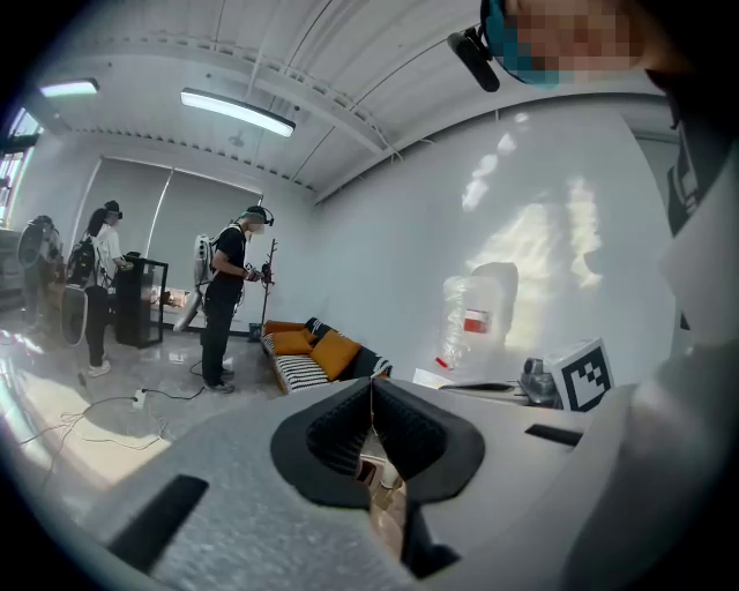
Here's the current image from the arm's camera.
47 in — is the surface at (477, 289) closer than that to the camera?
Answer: Yes.
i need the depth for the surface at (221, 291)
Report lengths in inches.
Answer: 47.4 in, roughly.
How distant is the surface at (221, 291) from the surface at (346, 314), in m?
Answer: Looks like 1.264 m.
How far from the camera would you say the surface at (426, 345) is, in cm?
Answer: Estimated at 115.3 cm.
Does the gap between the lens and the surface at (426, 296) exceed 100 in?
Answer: No.
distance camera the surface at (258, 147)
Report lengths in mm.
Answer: It's 1835 mm away.
